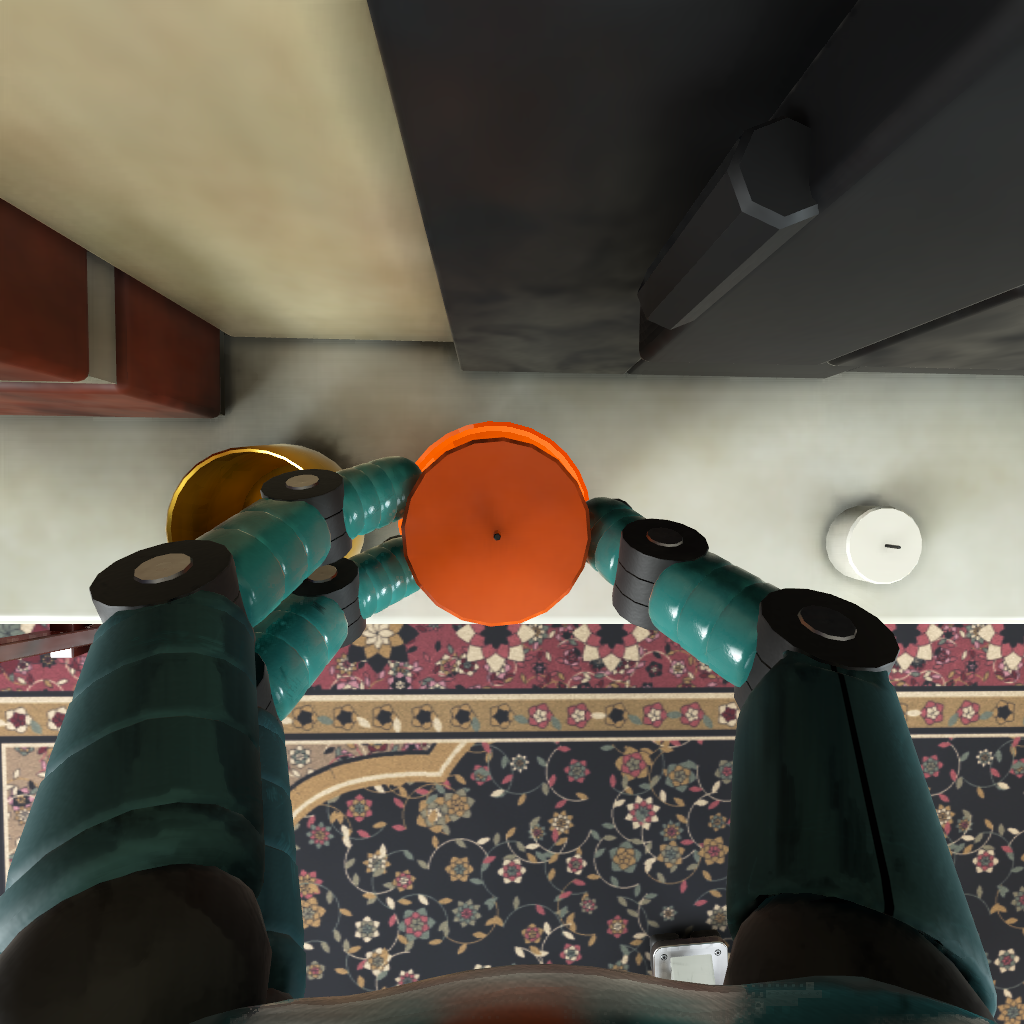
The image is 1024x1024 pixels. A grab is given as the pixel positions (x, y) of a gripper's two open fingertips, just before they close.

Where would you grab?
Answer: [[857, 601], [876, 484]]

